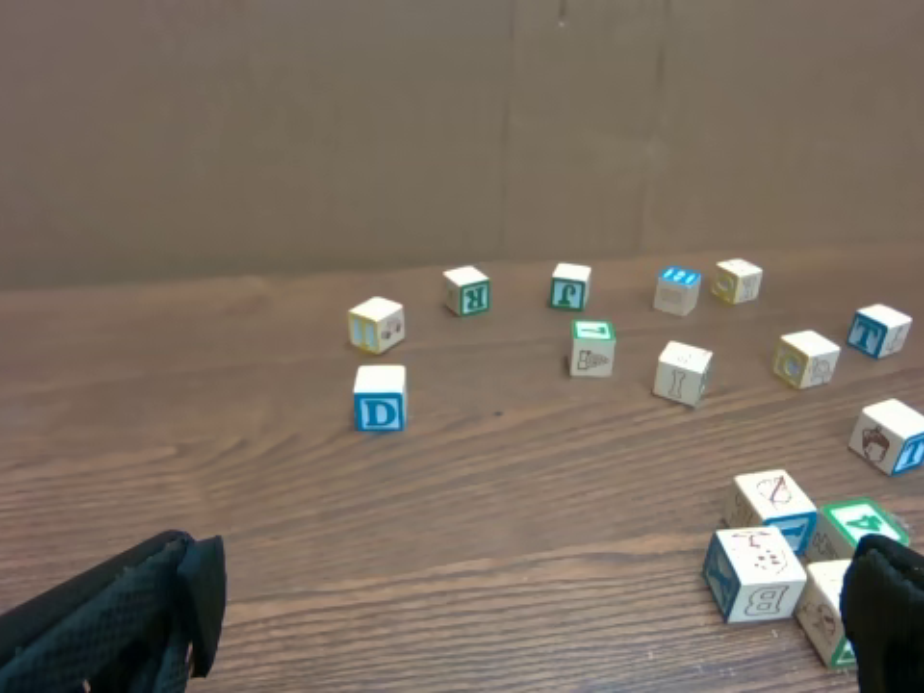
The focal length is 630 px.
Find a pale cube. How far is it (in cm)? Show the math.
Location: (686, 362)
Edges: (675, 399), (691, 347)
Apparent size = √((691 − 675)² + (399 − 347)²) = 54 px
Physical size ≈ 3.7 cm
Distance = focal length × physical size / apparent size = 630 × 3.7 / 54 = 43.2 cm
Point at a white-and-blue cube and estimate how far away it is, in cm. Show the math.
Location: (382, 378)
Edges: (381, 366), (381, 430)
Apparent size = 430 − 366 = 64 px
Physical size ≈ 3.9 cm
Distance = focal length × physical size / apparent size = 630 × 3.9 / 64 = 38.4 cm
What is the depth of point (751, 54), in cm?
58.7
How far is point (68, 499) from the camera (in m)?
0.329
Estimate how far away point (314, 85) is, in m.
0.526
